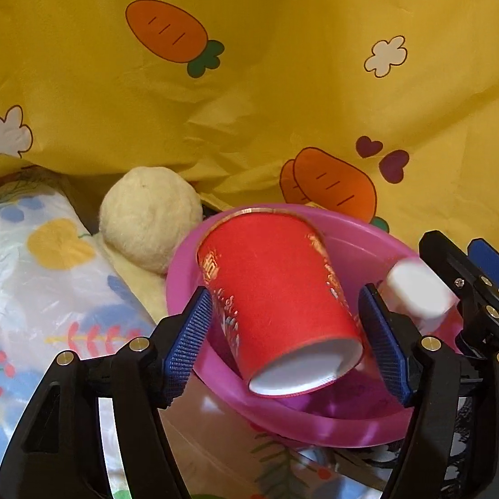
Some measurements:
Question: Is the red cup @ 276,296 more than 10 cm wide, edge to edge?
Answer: No

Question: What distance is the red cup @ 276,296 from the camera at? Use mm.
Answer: I'd estimate 108 mm.

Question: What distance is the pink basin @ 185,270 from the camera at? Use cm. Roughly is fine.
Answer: The pink basin @ 185,270 sits about 17 cm away.

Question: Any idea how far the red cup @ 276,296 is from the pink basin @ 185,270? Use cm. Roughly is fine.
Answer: It's about 9 cm.

